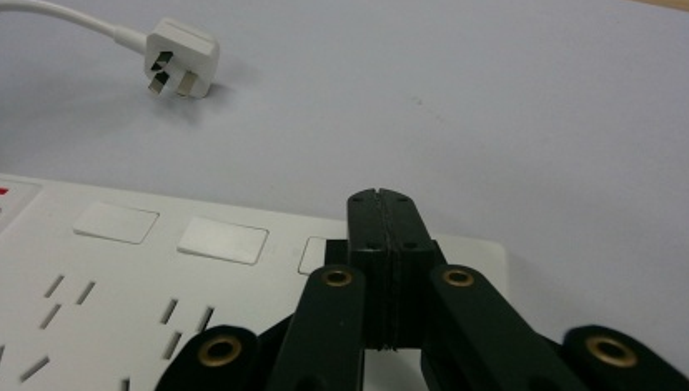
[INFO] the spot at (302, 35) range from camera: 10.0 in.
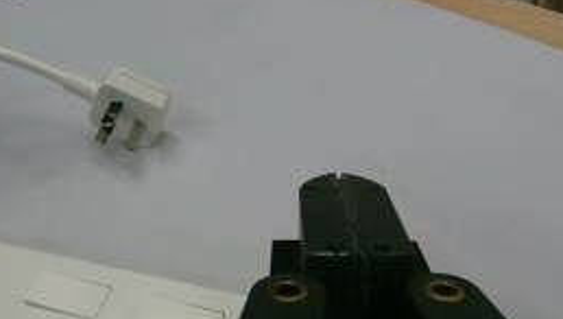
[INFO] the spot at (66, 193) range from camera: 9.7 in.
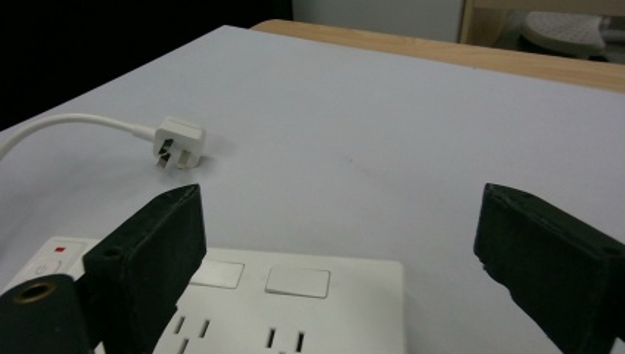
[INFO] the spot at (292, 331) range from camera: 5.3 in.
